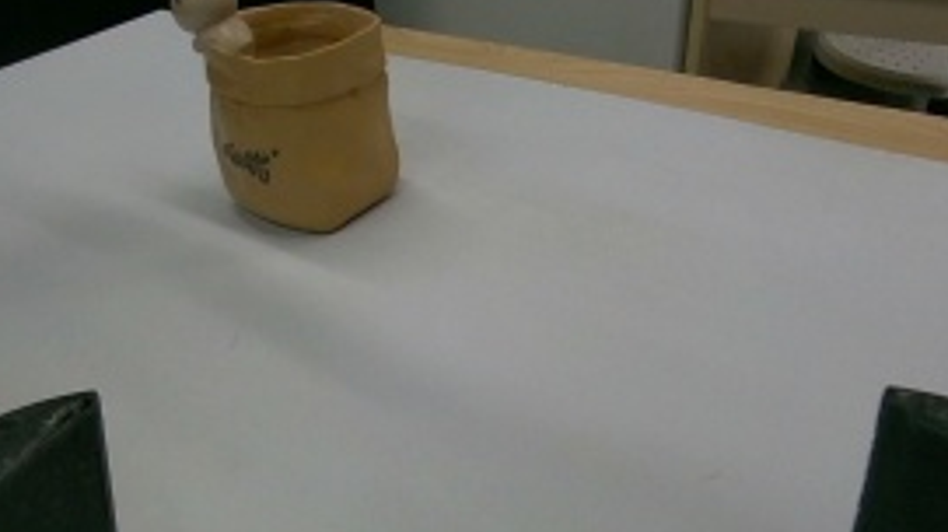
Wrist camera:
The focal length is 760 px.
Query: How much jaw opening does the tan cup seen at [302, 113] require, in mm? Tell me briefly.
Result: The width of the tan cup seen at [302, 113] is 75 mm.
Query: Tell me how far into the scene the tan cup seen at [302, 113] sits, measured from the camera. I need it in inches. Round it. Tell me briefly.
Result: In camera coordinates, the tan cup seen at [302, 113] has a depth of 12 in.
